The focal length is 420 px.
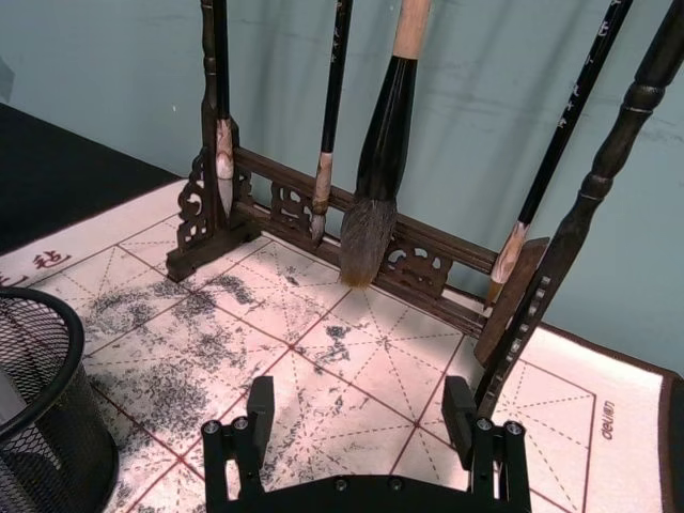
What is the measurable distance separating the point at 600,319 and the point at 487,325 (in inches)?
6.03

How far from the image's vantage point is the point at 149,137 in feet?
1.617

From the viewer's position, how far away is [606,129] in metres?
0.284

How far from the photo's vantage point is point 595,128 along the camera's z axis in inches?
11.28

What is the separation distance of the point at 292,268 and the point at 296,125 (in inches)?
5.33

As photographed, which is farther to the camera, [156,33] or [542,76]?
[156,33]

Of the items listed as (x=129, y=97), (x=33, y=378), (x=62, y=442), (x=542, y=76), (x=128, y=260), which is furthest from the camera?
(x=129, y=97)

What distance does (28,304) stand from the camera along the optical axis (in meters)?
0.189

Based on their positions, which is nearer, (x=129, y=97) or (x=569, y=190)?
(x=569, y=190)

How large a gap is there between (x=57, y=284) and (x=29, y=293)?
0.501 ft

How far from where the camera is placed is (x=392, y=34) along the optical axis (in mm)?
318

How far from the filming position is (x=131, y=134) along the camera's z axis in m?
0.505

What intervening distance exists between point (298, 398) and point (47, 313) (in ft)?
0.480

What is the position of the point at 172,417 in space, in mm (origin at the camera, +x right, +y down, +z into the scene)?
(-98, 94, 245)

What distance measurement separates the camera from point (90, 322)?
29.5 cm

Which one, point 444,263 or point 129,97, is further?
point 129,97

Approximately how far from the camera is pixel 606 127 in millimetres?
283

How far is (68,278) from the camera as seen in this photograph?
1.074 feet

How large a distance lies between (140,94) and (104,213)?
15.4 cm

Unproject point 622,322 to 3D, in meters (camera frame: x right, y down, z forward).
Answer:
(0.226, 0.052, 0.332)

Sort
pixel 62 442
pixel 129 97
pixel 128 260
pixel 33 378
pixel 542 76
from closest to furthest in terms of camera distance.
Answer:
pixel 62 442 < pixel 33 378 < pixel 542 76 < pixel 128 260 < pixel 129 97

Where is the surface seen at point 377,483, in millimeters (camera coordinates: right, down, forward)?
(9, 56, 102)

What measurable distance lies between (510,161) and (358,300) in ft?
0.528
